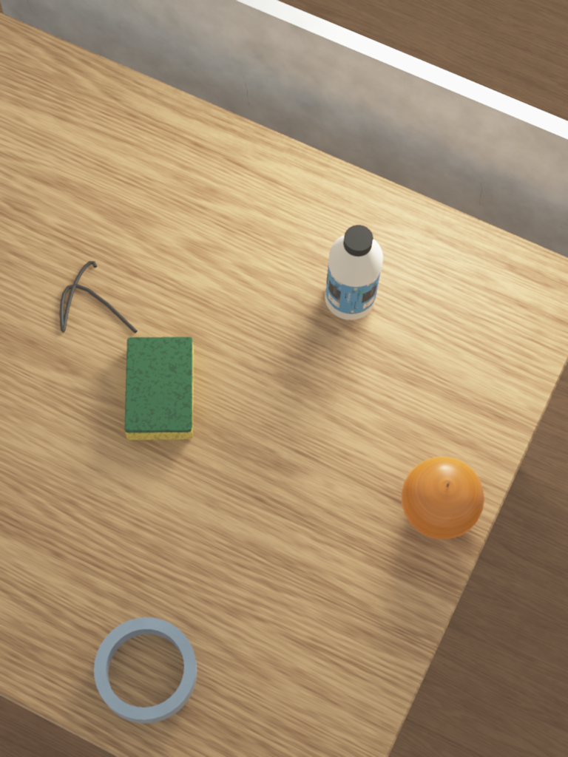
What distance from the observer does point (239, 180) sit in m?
1.56

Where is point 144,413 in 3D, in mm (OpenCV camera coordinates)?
(-146, 37, 1418)

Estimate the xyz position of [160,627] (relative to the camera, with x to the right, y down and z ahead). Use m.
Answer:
(-0.122, 0.245, 1.335)

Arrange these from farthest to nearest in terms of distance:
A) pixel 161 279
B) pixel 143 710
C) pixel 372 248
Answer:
1. pixel 161 279
2. pixel 372 248
3. pixel 143 710

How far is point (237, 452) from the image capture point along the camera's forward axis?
4.701 ft

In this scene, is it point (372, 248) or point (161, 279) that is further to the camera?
point (161, 279)

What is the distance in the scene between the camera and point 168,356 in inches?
56.82

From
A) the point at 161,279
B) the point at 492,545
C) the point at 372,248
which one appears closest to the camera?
the point at 372,248

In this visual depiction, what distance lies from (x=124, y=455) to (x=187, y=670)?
0.795 feet

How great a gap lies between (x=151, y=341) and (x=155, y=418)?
3.44 inches

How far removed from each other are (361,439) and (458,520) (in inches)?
6.04

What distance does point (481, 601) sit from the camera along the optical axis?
7.264 ft

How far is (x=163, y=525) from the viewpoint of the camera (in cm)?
140.1

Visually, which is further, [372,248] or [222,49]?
[222,49]

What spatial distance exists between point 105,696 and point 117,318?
415mm

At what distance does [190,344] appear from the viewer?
1449mm

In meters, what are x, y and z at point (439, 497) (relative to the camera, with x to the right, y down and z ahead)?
(0.153, 0.118, 1.338)

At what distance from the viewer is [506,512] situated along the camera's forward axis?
2.27 metres

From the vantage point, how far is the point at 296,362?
147.4 centimetres

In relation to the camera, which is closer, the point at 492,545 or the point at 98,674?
the point at 98,674

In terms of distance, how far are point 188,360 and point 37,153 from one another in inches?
12.95

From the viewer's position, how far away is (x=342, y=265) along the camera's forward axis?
1402 millimetres

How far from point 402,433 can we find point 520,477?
2.963 feet
